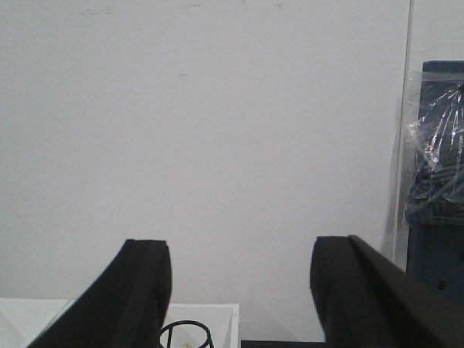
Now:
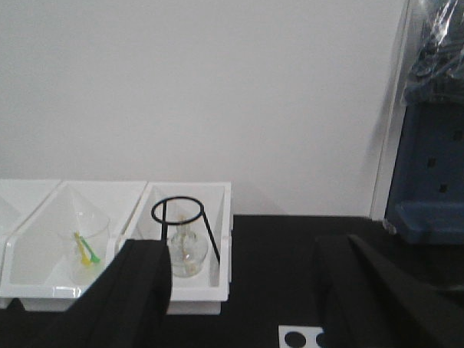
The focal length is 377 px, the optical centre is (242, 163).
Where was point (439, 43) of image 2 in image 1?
[432, 169]
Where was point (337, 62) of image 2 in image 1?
[339, 184]
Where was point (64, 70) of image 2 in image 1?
[83, 192]
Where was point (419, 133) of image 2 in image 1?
[426, 254]
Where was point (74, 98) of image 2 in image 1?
[89, 218]
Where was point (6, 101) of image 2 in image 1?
[24, 221]
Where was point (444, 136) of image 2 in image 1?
[451, 257]
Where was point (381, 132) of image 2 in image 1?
[388, 252]
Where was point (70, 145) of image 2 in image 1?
[80, 264]
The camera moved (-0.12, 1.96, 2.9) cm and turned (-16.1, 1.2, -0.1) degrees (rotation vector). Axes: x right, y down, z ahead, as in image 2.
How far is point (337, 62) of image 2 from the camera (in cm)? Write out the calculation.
In image 1: (339, 184)
Lens distortion: small
Corrected for the turn = (339, 184) rotated by (16.1, -1.2, 0.1) degrees = (333, 77)
Parallax in y = 77 - 62 = 15 px
Pixels from centre = 77 - 163 = -86 px
Depth = (focal length × move down - pixels from centre × move ahead) / parallax = (377 × 1.96 - (-86) × 2.9) / 15 = (738.92 - (-249.4)) / 15 = 988.32 / 15 = 65.9 cm
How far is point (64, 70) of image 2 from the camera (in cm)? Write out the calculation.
In image 1: (83, 192)
Lens distortion: small
Corrected for the turn = (83, 192) rotated by (16.1, -1.2, 0.1) degrees = (71, 84)
Parallax in y = 84 - 70 = 14 px
Pixels from centre = 84 - 163 = -79 px
Depth = (focal length × move down - pixels from centre × move ahead) / parallax = (377 × 1.96 - (-79) × 2.9) / 14 = (738.92 - (-229.1)) / 14 = 968.02 / 14 = 69.1 cm
